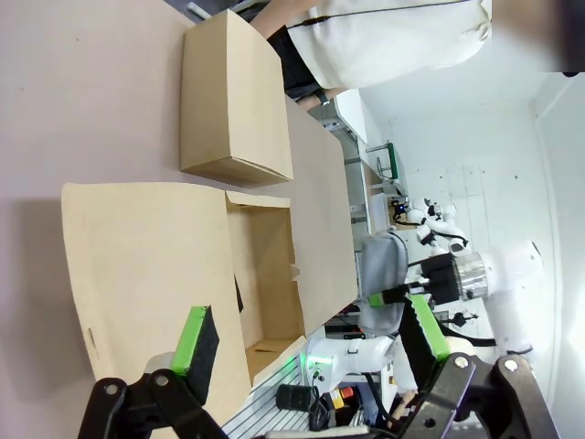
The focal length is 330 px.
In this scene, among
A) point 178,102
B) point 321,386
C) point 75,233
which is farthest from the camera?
point 321,386

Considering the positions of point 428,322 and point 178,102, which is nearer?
point 428,322

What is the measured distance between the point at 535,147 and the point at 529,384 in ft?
12.980

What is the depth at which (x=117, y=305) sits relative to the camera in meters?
0.226

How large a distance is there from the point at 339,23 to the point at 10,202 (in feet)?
2.597

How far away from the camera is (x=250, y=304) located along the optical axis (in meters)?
0.557

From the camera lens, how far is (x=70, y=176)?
0.915 feet

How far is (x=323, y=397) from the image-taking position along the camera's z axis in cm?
101.9

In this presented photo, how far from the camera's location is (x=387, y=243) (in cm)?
61.1

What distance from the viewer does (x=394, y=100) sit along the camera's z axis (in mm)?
3121

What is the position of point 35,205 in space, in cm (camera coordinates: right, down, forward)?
(-23.7, -1.8, 24.0)

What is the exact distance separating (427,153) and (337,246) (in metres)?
2.844

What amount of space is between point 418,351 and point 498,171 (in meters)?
3.732

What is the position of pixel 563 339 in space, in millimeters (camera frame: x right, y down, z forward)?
(3027, 1287, 2640)

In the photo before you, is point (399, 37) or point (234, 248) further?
point (399, 37)

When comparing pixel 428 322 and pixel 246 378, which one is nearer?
pixel 428 322

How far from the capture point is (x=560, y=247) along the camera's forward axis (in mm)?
2731

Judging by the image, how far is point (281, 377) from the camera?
0.882 m

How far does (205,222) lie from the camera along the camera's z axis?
13.28 inches

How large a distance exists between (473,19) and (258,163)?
0.708 metres

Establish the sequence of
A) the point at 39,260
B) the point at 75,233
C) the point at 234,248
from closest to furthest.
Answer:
1. the point at 75,233
2. the point at 39,260
3. the point at 234,248

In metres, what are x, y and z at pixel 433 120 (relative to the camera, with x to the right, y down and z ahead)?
(1.579, -1.164, 3.358)

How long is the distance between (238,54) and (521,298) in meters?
0.649
